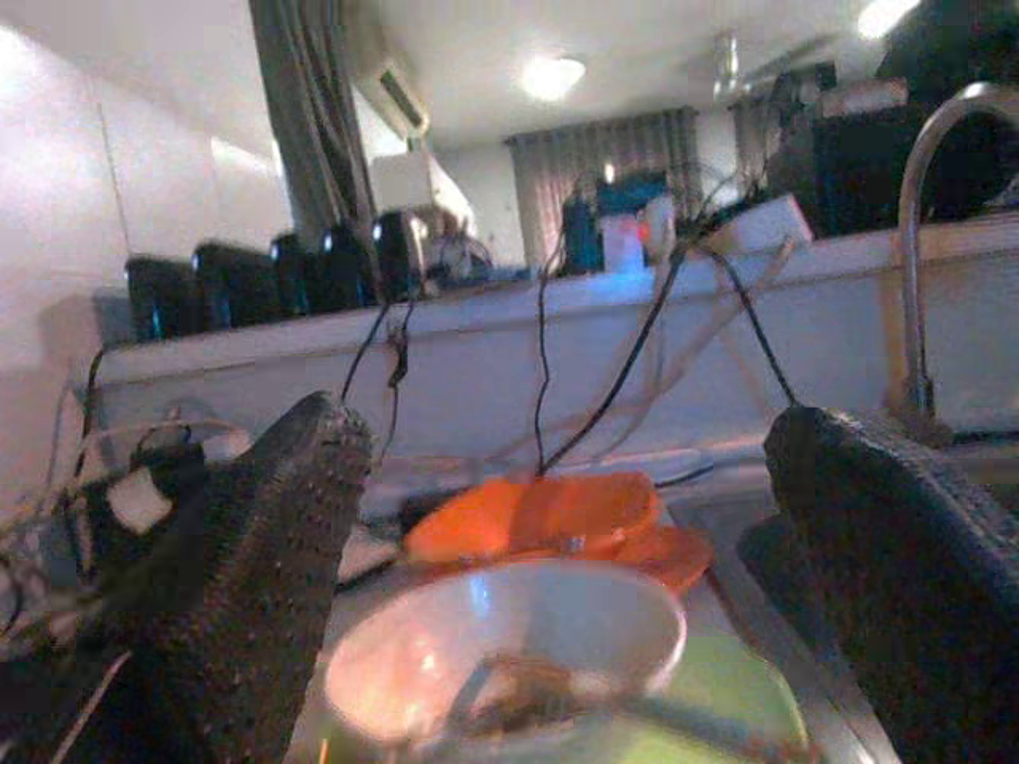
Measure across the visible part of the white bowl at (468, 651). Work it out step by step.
Real size: about 15.6 cm
Edges: (325, 681), (680, 607)
Apparent size = sqrt((680 - 325)^2 + (681 - 607)^2) = 363 px
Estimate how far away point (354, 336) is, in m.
0.668
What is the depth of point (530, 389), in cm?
66.2
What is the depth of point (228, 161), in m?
1.097
